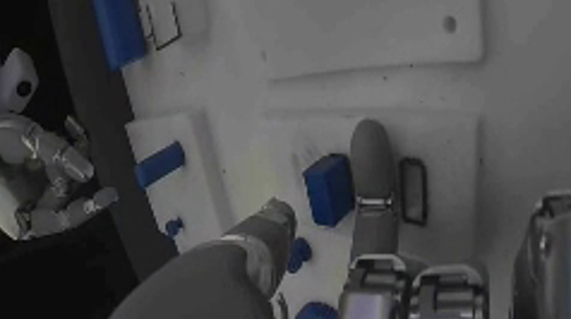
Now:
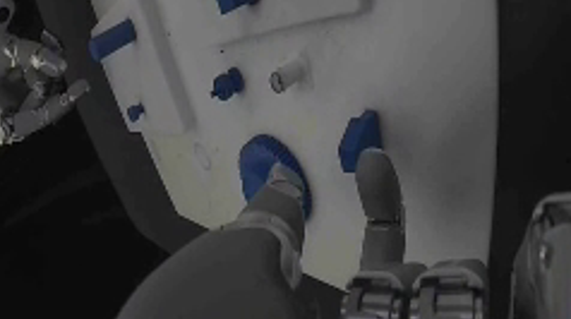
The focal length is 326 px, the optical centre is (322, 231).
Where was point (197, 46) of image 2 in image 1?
[260, 200]
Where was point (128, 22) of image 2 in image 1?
[177, 146]
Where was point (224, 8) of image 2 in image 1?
[319, 219]
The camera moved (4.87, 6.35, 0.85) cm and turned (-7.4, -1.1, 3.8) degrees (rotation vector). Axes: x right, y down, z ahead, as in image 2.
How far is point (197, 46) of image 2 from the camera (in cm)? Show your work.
Same point in image 1: (260, 200)
Lens distortion: too large to triangulate
Depth by eye ≈ 21.0 cm
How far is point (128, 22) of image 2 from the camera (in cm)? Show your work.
Same point in image 1: (177, 146)
Lens distortion: too large to triangulate
Depth by eye ≈ 22.0 cm
